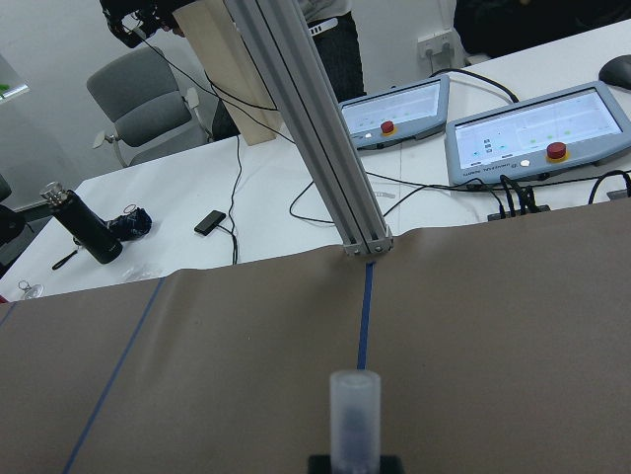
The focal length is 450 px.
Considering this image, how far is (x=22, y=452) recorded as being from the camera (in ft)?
2.14

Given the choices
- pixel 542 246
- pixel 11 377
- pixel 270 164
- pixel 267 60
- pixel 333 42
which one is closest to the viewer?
pixel 267 60

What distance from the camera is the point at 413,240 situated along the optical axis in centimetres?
65.2

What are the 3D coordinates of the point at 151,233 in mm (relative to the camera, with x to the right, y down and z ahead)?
(-430, -5, 1192)

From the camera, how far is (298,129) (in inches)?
21.19

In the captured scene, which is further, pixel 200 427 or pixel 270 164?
pixel 270 164

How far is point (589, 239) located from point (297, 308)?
381mm

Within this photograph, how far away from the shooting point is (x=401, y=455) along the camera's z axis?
0.45 m

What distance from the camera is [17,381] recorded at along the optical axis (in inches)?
30.60

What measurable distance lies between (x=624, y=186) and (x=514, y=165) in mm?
168

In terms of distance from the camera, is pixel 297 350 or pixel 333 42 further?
pixel 333 42

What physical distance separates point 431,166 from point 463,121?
122 millimetres

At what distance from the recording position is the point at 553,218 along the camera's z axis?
0.58m

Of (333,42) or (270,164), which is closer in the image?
(270,164)

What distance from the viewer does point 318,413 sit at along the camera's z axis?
0.52 m

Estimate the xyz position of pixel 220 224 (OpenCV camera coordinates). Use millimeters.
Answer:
(-229, -26, 1093)

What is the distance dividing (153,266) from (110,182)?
0.64 meters

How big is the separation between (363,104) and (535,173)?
53.3 cm

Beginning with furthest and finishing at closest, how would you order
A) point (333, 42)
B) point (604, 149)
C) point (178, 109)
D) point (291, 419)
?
point (178, 109)
point (333, 42)
point (604, 149)
point (291, 419)

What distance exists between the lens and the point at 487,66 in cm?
113.4

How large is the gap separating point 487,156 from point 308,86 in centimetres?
47.7

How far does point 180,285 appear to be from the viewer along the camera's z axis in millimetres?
790

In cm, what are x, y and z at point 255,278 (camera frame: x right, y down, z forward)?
(-9.5, 7.0, 72.6)
